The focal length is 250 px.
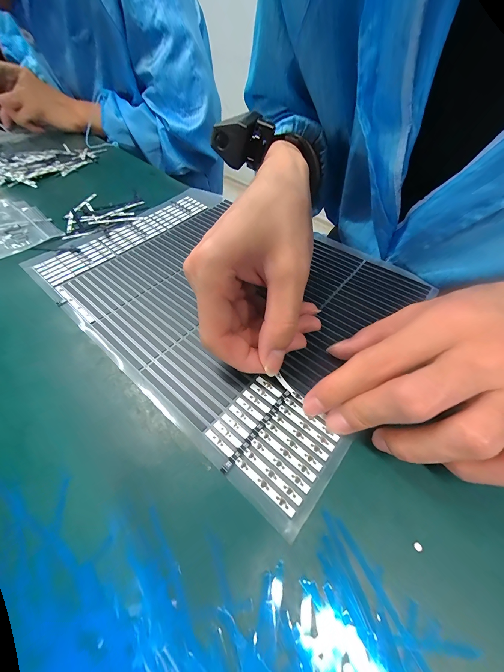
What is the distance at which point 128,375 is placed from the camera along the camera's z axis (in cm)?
16.9

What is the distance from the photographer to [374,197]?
0.219 metres

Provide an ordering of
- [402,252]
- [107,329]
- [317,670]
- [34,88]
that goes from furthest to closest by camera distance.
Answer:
[34,88] → [402,252] → [107,329] → [317,670]

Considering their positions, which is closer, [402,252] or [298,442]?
[298,442]

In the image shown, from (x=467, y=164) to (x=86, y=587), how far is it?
31.8 cm

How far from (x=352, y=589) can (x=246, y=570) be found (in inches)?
1.79

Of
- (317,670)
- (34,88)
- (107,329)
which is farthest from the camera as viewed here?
(34,88)

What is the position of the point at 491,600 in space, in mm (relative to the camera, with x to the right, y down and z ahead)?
(100, 111, 105)

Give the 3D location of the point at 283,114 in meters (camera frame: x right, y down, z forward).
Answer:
(0.036, -0.251, 0.285)

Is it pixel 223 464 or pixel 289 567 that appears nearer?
pixel 289 567

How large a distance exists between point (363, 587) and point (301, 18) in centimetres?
35.8

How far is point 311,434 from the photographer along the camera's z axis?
0.146 meters

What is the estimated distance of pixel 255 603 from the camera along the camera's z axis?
10.5 cm

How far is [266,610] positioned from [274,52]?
392 mm

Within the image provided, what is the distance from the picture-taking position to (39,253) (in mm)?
246

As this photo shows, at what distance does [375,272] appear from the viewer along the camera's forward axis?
9.32 inches

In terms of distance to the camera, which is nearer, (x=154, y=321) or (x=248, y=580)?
(x=248, y=580)

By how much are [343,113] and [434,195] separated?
0.119 m

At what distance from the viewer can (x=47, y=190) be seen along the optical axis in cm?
34.9

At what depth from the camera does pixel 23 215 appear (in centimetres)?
28.0

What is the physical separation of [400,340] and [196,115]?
55.4 cm

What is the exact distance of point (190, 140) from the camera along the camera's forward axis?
0.483 m

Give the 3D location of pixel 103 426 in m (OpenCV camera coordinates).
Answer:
(-0.091, 0.055, 0.154)
